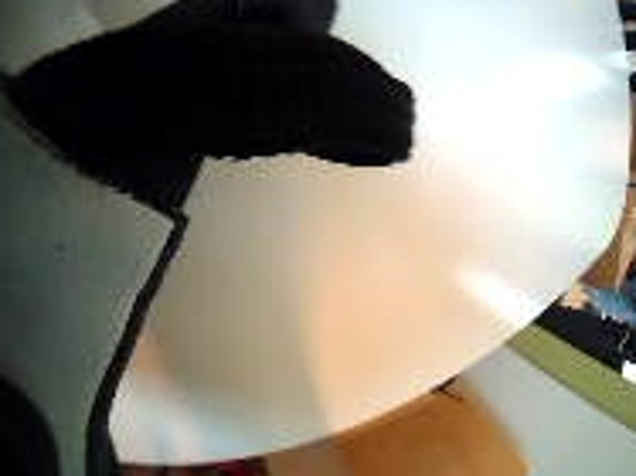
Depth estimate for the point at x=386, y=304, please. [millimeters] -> ~112 mm.
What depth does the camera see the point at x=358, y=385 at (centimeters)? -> ~12.5 cm.
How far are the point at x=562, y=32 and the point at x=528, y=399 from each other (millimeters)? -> ~677 mm.
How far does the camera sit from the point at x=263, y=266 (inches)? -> ~3.7 in.
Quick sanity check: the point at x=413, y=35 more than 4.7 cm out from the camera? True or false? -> True.
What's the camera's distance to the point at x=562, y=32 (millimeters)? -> ~80 mm.
